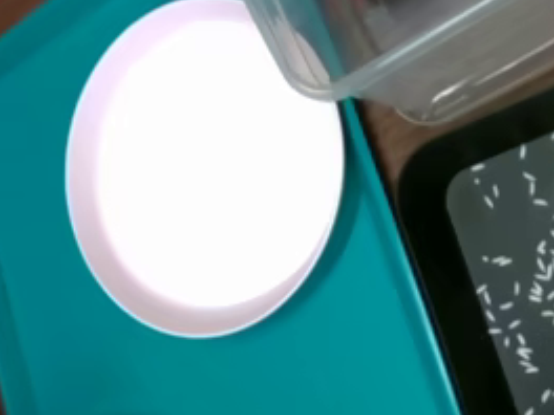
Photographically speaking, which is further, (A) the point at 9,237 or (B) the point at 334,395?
(A) the point at 9,237

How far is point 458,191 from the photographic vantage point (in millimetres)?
326

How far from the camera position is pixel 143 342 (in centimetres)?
42.7

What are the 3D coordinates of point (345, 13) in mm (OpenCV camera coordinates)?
(36, -99, 354)

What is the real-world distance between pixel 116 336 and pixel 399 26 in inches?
10.03

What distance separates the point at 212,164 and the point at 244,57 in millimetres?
62

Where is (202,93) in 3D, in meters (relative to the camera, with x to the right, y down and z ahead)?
(-0.041, -0.065, 0.405)

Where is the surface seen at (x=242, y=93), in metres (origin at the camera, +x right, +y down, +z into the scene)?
(-0.018, -0.063, 0.390)

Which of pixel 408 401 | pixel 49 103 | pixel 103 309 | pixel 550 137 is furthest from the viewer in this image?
pixel 49 103

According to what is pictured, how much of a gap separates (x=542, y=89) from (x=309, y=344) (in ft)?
0.58

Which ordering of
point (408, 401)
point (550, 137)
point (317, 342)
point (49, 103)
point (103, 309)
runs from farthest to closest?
point (49, 103) → point (103, 309) → point (317, 342) → point (408, 401) → point (550, 137)

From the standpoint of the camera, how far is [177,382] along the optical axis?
0.41 metres

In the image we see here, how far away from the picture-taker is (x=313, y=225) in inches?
14.22

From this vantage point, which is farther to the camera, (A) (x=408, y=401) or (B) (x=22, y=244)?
(B) (x=22, y=244)

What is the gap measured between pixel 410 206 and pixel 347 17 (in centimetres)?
10.5

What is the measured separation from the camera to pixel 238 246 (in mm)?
387

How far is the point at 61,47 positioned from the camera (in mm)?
474

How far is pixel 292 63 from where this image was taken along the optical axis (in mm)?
261

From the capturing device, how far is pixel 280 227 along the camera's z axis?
1.225 feet

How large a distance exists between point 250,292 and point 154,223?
0.257 feet

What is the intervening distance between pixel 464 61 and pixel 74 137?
255 mm

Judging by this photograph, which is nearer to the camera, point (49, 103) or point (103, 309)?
point (103, 309)

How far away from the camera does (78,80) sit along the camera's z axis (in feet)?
1.52
